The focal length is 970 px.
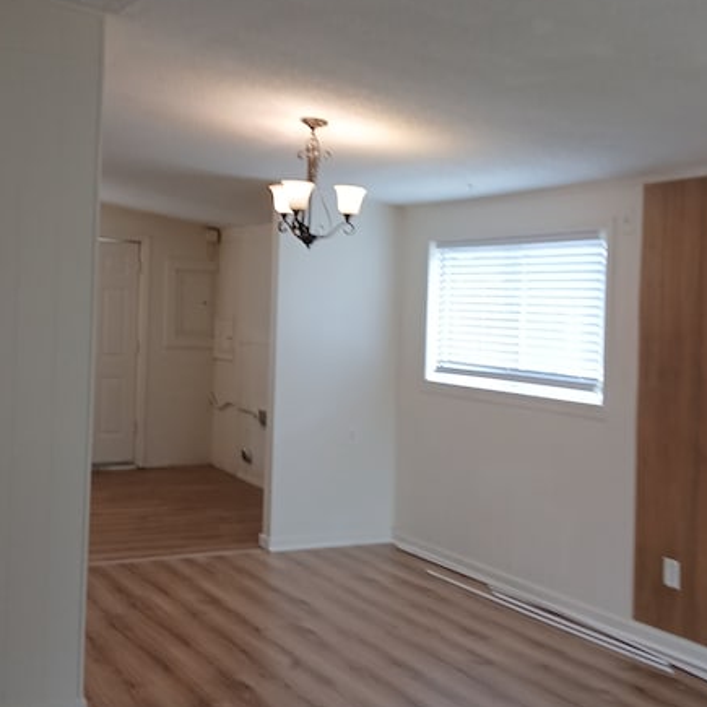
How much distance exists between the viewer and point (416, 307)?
6213 mm

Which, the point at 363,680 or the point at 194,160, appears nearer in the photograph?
the point at 363,680

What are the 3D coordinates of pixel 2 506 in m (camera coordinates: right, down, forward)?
(-1.20, 0.52, 3.27)

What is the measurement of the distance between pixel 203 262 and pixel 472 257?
12.9 ft

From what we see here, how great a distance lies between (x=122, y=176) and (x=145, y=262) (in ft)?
7.20

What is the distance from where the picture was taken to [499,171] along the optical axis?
15.7 ft

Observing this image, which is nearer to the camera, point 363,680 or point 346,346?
point 363,680

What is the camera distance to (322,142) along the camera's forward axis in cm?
459

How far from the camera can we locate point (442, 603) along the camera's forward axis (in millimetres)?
5091

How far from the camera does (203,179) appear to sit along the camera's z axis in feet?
20.4

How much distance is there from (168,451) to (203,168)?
387cm

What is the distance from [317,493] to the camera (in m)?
6.17

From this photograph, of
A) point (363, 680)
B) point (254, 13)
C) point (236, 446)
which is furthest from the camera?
point (236, 446)

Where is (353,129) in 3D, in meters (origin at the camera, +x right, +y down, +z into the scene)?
(0.00, -0.99, 4.24)

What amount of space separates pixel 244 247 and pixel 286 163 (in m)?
3.24

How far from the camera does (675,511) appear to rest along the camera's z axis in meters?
4.49

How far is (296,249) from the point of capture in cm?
603

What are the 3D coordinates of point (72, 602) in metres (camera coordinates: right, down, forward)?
(-0.99, 0.87, 3.39)

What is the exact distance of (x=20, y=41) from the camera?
323 cm

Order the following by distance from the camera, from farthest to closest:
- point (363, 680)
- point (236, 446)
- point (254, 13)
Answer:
point (236, 446) > point (363, 680) > point (254, 13)

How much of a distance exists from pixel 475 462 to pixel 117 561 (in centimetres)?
216

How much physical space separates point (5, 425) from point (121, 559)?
2.59 metres

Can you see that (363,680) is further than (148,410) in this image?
No
